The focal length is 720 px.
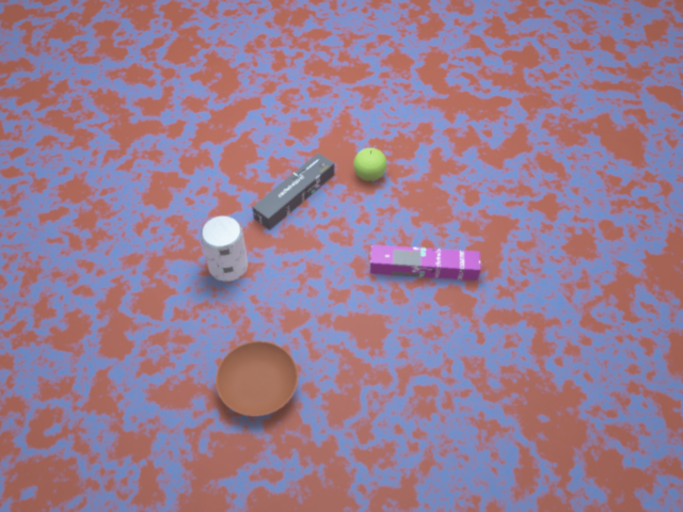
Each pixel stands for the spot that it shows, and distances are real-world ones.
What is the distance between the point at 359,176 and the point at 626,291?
0.545 metres

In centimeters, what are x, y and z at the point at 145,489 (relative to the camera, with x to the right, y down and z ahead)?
(-30.5, 36.3, 111.0)

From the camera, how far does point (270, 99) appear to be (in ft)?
5.326

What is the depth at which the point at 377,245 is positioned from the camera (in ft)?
4.405

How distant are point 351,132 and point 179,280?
50.3cm

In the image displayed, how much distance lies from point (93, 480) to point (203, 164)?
678 mm

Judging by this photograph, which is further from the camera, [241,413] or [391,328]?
[391,328]

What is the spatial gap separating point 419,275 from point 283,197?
30.5cm

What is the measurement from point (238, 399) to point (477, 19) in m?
1.130

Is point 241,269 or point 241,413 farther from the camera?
point 241,269

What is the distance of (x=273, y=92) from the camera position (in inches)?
64.48

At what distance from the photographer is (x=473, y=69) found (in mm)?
1683

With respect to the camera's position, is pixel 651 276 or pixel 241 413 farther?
pixel 651 276

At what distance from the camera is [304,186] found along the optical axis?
1.424 metres

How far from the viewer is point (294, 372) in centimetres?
120.7

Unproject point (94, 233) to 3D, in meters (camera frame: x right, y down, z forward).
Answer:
(-0.487, -0.045, 1.400)

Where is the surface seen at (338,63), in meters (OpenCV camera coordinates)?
(-0.007, -0.451, 1.696)

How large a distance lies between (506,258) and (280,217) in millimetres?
437

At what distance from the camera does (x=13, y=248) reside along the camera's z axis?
1.377 metres

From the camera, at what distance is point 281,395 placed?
1.197 metres

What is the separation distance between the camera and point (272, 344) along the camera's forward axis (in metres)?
1.231
